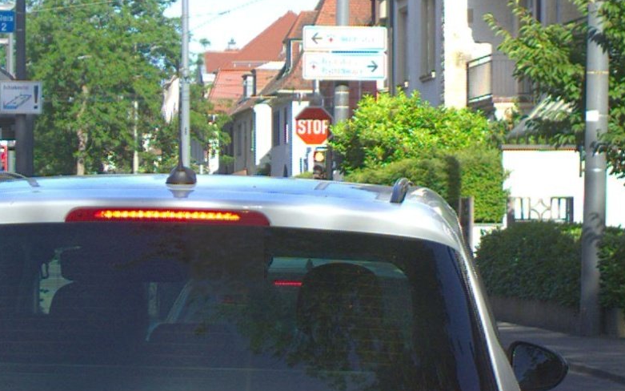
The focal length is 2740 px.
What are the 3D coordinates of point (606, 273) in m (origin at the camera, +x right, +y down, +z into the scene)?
(3.80, 1.01, 35.82)

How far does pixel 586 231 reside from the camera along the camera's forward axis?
3771cm

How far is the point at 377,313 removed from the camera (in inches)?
232

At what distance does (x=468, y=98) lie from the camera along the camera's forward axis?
67395 mm

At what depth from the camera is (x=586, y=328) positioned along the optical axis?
121 ft

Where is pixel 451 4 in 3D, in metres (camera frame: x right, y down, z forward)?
(3.54, -4.84, 70.48)

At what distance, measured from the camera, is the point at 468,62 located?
2655 inches

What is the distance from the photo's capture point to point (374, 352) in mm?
5823

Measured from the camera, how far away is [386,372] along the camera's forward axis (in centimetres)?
590

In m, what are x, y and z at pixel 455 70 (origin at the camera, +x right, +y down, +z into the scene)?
(3.56, -3.08, 68.81)

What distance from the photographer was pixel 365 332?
5.92 m

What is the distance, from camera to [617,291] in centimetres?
3481

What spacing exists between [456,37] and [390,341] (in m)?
64.2
